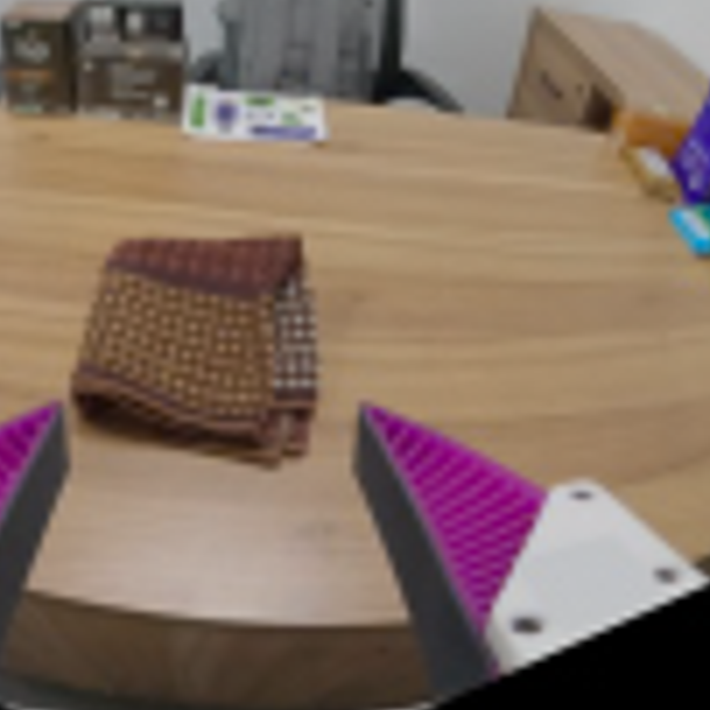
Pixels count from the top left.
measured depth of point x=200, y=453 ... 45.5 centimeters
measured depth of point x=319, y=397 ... 51.0 centimeters
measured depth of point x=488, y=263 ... 66.8 centimeters
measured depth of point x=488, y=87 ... 200.6 centimeters
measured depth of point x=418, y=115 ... 87.6 centimeters
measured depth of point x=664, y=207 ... 83.2 centimeters
